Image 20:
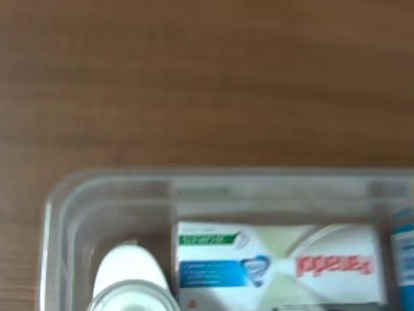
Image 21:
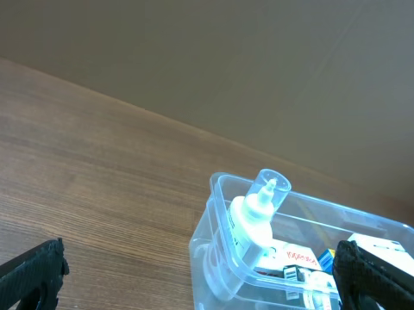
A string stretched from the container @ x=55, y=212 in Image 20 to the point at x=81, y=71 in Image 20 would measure 15 cm.
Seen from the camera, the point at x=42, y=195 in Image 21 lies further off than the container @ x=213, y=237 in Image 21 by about 4 cm.
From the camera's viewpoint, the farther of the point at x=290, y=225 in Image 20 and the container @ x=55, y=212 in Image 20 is the point at x=290, y=225 in Image 20.
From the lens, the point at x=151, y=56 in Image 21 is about 54 cm away.
